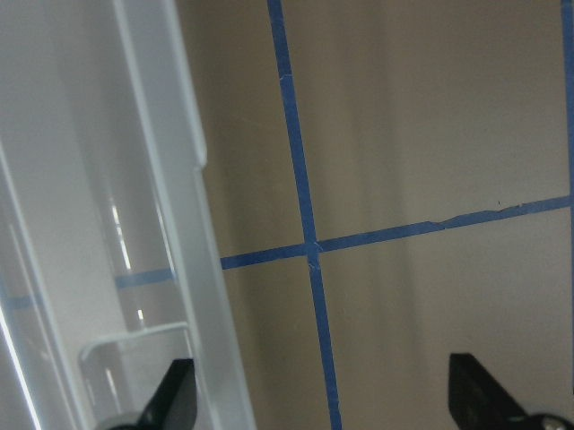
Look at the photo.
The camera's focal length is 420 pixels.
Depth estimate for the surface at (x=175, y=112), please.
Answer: Around 12.1 inches.
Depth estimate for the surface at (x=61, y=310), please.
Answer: Around 12.7 inches.
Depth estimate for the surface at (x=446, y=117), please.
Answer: Around 13.1 inches.
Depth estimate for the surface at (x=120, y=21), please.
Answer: Around 11.4 inches.
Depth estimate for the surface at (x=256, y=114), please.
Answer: Around 12.4 inches.
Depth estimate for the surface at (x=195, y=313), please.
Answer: Around 13.2 inches.
